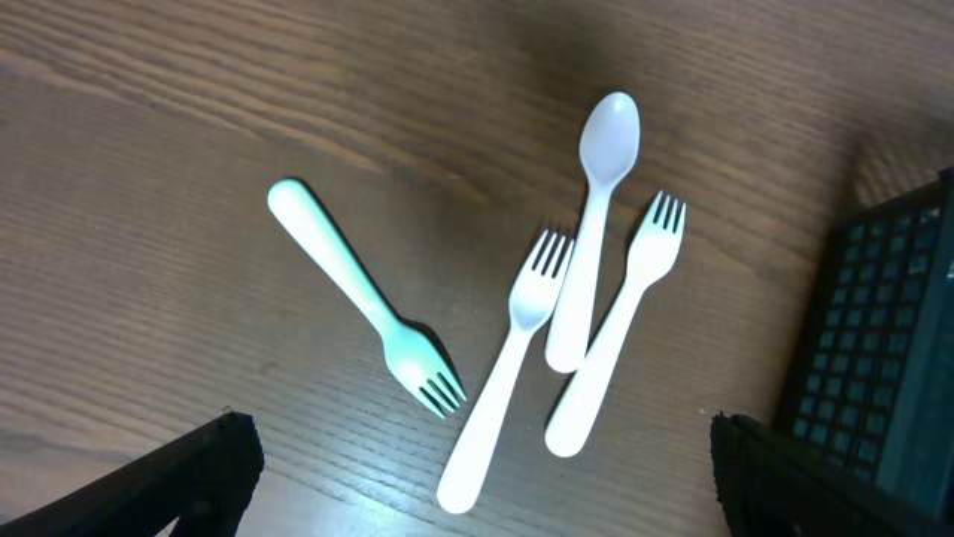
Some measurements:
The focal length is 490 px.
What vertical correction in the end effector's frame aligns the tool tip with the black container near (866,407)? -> Down by 7.6 centimetres.
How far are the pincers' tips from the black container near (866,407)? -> Approx. 21.0 centimetres.
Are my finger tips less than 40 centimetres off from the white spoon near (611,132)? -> Yes.
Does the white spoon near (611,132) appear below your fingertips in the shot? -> No.
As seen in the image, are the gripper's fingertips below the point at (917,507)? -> No.
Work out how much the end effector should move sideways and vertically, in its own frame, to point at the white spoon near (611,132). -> Right by 7.4 centimetres / up by 2.2 centimetres.
